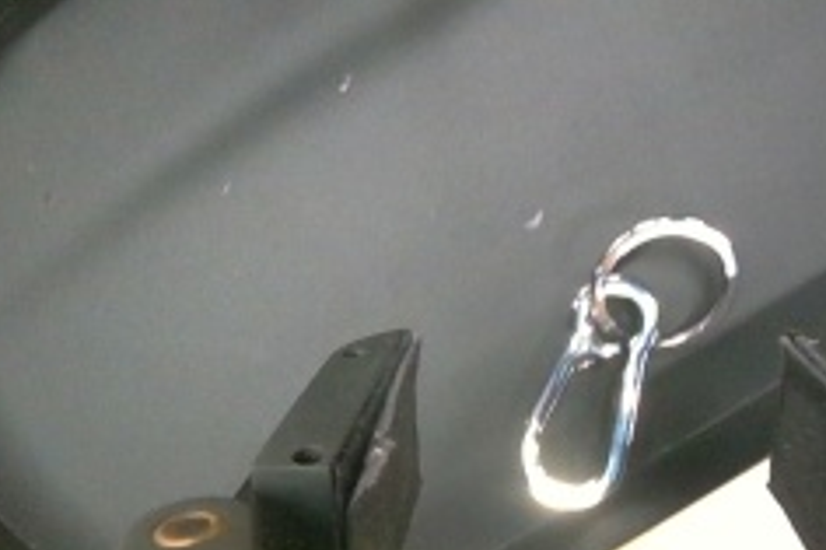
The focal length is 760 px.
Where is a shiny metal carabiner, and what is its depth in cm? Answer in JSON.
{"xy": [568, 495], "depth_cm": 16.2}
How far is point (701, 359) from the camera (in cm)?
16.2
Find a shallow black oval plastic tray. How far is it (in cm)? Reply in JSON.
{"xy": [187, 148], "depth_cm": 15.8}
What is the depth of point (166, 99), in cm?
15.7
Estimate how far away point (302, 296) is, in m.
0.160
